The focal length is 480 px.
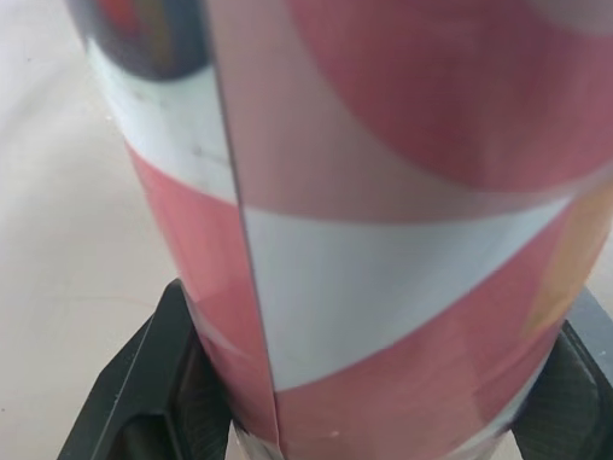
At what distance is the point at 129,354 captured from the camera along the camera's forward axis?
0.06 metres

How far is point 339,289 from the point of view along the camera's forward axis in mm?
54

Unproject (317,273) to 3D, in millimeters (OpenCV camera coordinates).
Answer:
(1, 5, 53)

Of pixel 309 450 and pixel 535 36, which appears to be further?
pixel 309 450

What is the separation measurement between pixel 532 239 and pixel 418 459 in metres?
0.03

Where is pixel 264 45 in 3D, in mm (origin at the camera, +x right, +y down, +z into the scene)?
(-3, -15, 40)

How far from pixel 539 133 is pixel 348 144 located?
1.8cm

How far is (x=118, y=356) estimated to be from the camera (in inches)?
2.54

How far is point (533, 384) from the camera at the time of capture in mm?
66

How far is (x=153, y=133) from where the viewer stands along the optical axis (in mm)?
53

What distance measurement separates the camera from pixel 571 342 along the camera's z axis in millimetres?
62

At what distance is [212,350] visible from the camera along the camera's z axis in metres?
0.06

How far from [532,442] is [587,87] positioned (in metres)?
0.05

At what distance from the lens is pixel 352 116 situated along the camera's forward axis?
42mm

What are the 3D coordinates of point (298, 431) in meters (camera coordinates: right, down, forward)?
(-0.001, 0.026, 0.059)

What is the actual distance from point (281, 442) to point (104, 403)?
24mm

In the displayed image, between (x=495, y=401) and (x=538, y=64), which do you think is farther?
(x=495, y=401)

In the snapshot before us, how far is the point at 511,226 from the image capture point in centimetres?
5.0
